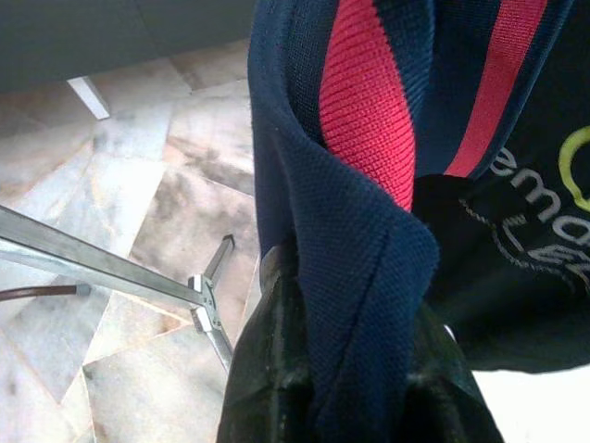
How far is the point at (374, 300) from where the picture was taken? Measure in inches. 2.2 in.
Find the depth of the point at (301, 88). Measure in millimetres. 71 mm.
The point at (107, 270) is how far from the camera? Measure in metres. 0.291 m.
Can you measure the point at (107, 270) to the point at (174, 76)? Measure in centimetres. 99.8 cm.
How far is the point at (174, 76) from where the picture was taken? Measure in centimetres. 114.0 cm.
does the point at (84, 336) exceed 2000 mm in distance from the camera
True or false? False.
